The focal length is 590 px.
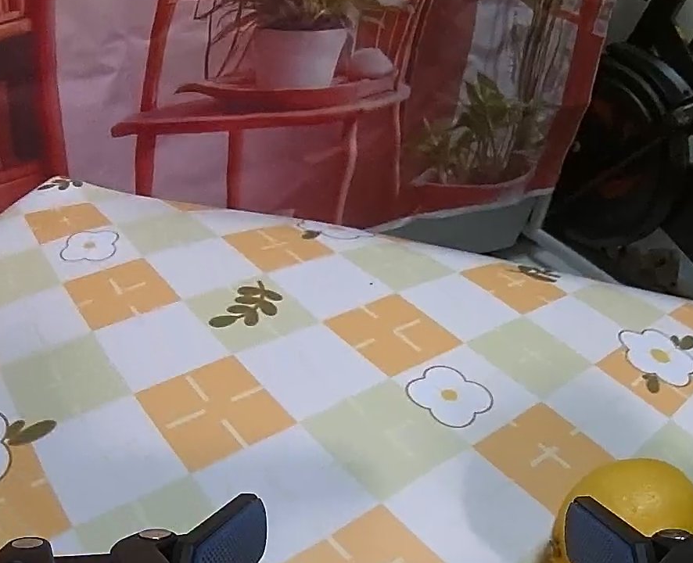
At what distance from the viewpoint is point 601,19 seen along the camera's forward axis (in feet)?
3.390

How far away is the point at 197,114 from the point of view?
2.295 feet

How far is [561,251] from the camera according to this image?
1315 mm

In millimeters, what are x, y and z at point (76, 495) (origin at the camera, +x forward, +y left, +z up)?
(209, 112, -82)

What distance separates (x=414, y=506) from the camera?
22.5 centimetres

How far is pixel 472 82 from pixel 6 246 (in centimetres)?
81.0

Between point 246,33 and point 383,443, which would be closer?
point 383,443

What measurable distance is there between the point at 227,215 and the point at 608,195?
109.7 cm

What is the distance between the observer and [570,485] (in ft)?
0.787

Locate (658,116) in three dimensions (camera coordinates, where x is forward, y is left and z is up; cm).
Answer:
(108.8, -64.7, 37.5)

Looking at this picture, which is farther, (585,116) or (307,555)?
(585,116)

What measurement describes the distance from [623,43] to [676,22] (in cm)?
13.9

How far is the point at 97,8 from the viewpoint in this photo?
54.1 cm

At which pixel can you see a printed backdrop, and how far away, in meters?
[285, 35], 0.707 meters

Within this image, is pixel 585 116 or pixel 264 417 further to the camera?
pixel 585 116

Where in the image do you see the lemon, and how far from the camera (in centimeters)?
(641, 507), 17.2 centimeters

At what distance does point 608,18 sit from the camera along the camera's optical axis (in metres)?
1.044

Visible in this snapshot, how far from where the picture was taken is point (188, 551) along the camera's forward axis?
0.324ft

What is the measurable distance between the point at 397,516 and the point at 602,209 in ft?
4.071
